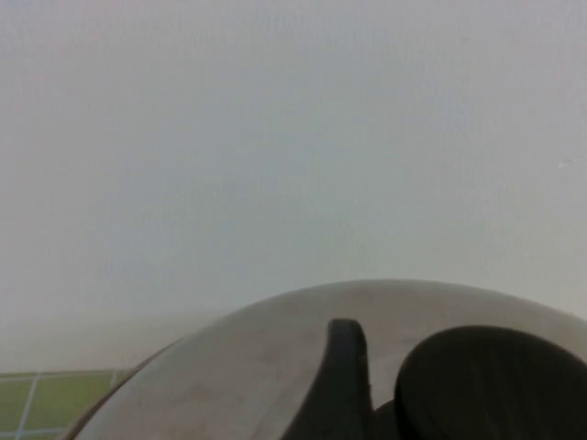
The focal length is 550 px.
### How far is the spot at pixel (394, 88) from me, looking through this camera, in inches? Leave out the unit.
10.9

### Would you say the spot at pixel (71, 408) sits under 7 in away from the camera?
no

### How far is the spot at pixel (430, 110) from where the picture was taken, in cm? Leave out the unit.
28.4

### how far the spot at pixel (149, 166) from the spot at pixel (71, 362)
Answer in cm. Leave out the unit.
15.7

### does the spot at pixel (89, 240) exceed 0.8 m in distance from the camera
no

